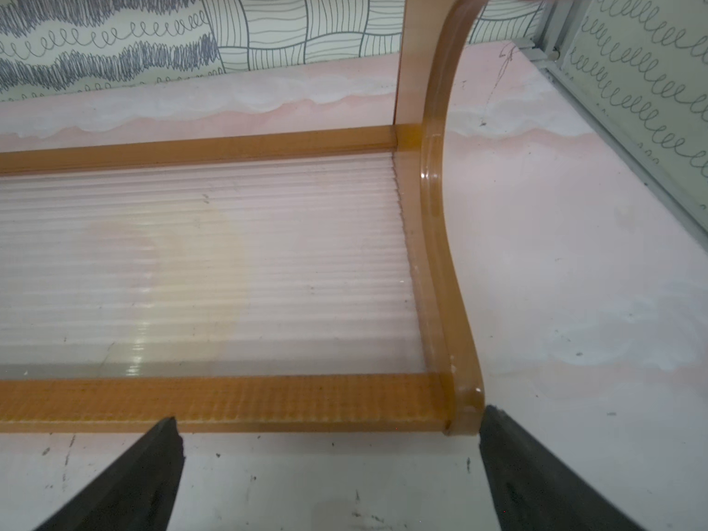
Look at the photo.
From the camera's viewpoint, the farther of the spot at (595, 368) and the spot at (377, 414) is the spot at (595, 368).
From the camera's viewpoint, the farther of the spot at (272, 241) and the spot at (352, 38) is the spot at (352, 38).
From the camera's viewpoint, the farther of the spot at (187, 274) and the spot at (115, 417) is the spot at (187, 274).
